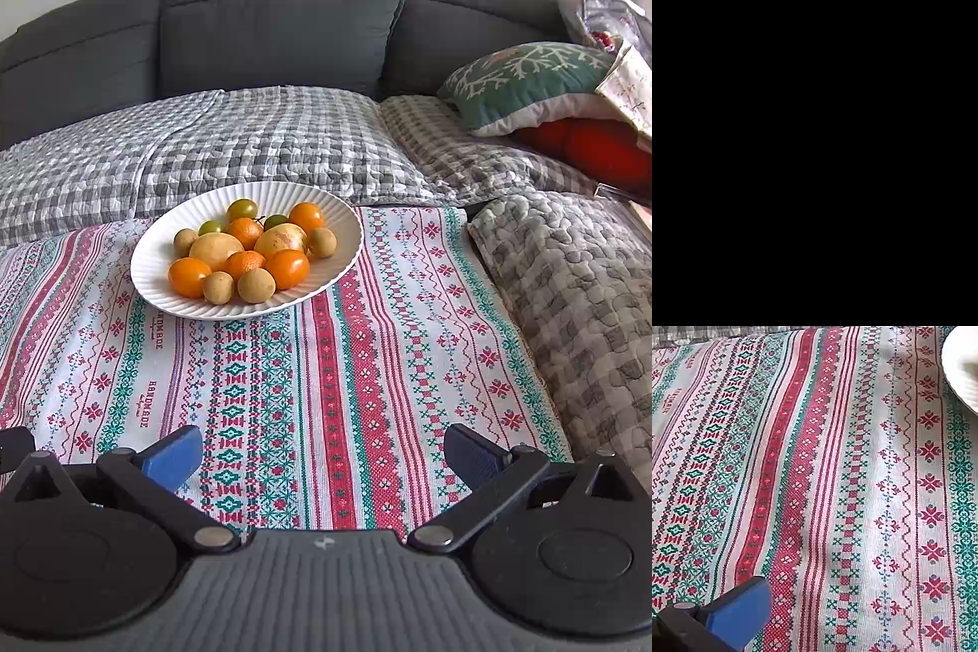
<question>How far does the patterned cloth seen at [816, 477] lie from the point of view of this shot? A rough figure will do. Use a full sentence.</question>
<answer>From where the picture was taken, the patterned cloth seen at [816, 477] is about 30 cm away.</answer>
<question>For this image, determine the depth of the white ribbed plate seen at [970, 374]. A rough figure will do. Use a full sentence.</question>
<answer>Looking through the camera, the white ribbed plate seen at [970, 374] is about 32 cm away.</answer>
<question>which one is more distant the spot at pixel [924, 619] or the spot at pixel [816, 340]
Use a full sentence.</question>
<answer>Comparing the spot at pixel [924, 619] with the spot at pixel [816, 340], the object at greater depth is the spot at pixel [816, 340].</answer>
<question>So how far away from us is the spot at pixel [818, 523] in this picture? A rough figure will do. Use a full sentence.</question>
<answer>Relative to the camera, the spot at pixel [818, 523] sits at a depth of 28 cm.</answer>
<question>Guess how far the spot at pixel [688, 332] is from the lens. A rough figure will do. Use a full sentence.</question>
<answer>The picture puts the spot at pixel [688, 332] at a depth of 46 cm.</answer>
